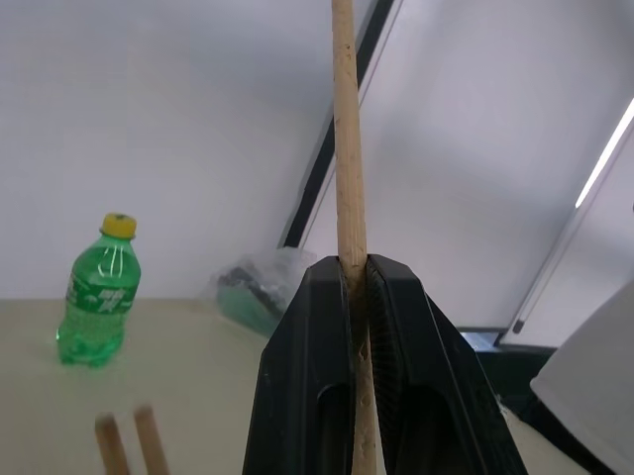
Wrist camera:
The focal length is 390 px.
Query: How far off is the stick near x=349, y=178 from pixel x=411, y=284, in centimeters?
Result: roughly 4 cm
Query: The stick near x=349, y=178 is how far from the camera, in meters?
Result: roughly 0.10 m
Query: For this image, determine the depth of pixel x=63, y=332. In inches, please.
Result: roughly 15 in
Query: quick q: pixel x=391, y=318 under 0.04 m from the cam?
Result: no
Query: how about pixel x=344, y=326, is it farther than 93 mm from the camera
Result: no
